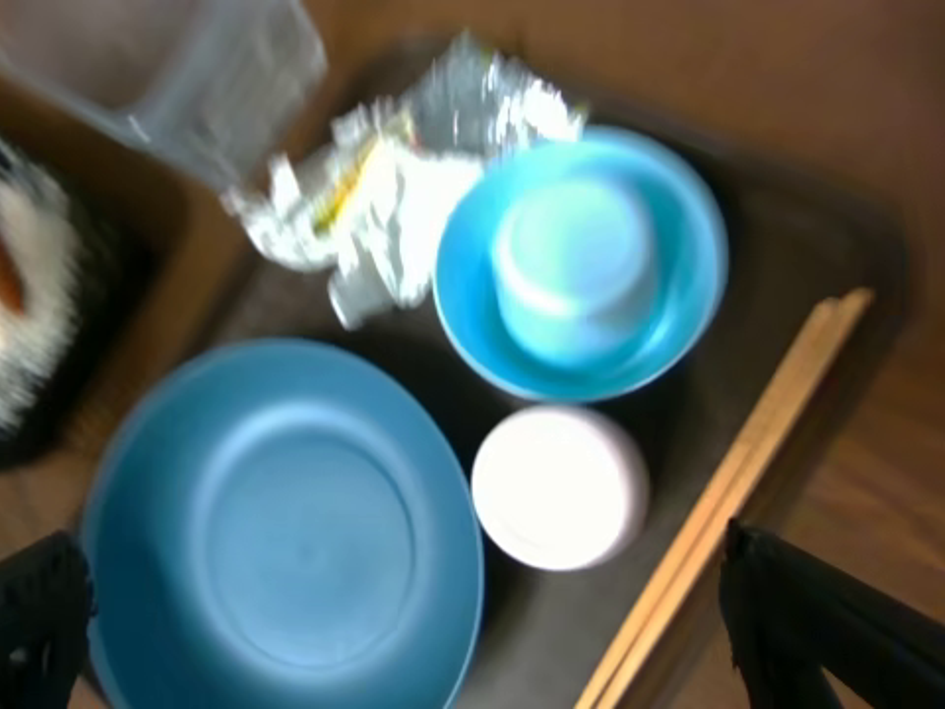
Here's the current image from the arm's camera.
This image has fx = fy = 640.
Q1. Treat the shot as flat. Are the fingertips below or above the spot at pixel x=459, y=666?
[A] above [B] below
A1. [A]

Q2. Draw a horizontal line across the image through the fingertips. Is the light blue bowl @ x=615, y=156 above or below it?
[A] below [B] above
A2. [B]

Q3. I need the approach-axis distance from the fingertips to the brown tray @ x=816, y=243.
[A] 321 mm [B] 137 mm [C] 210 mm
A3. [C]

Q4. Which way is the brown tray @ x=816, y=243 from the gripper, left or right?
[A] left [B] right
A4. [B]

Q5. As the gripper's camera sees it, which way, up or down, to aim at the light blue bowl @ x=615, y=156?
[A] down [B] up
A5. [B]

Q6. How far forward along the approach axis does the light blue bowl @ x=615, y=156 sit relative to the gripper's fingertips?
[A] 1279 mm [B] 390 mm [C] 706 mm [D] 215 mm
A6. [D]

